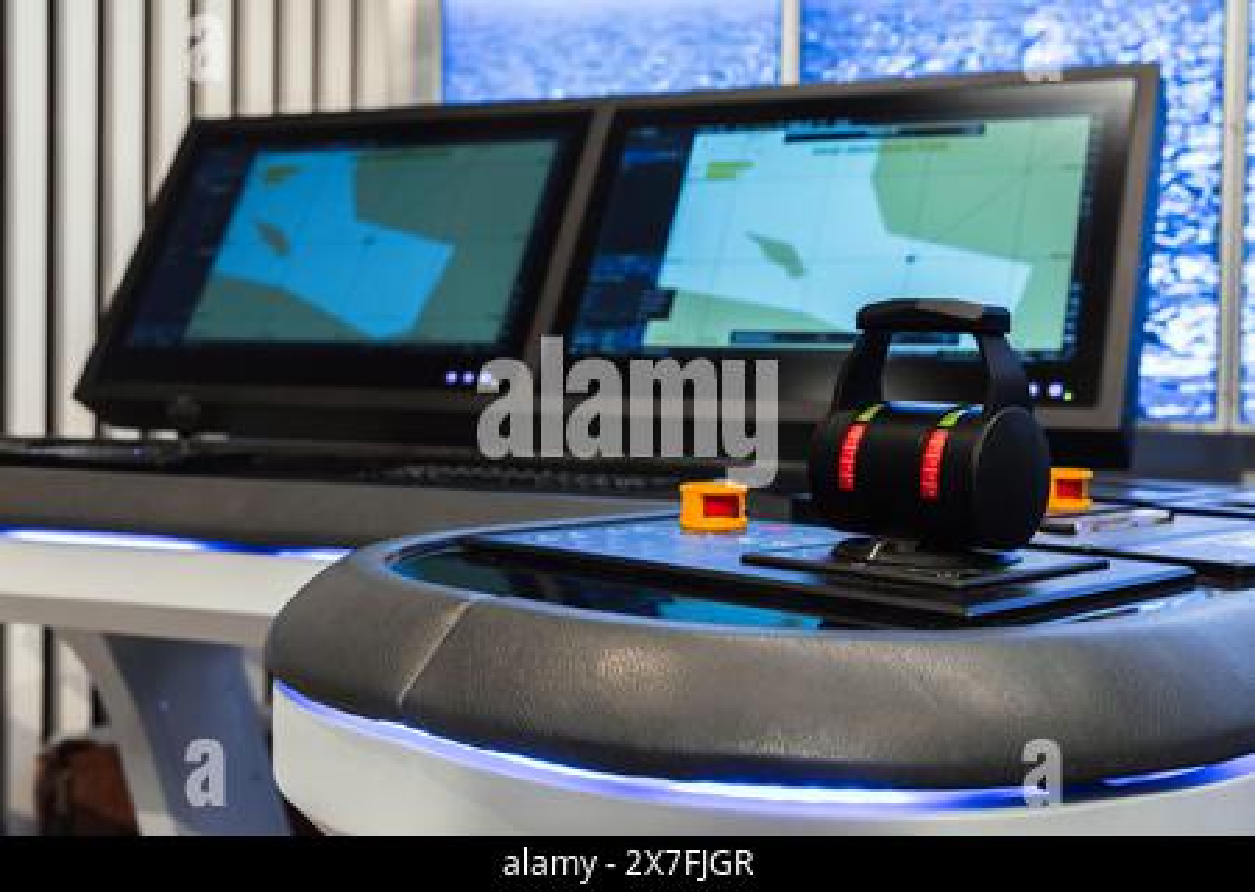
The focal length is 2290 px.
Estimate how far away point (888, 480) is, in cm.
150.6
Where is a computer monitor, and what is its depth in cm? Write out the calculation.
Position in the image: (882, 229)
Endpoints: (587, 229), (1144, 241)
Apparent size = √((1144 − 587)² + (241 − 229)²) = 557 px
Physical size ≈ 57.0 cm
Depth = focal length × physical size / apparent size = 2290 × 57.0 / 557 = 234.3 cm
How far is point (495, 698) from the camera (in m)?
1.44
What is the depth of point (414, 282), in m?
2.53
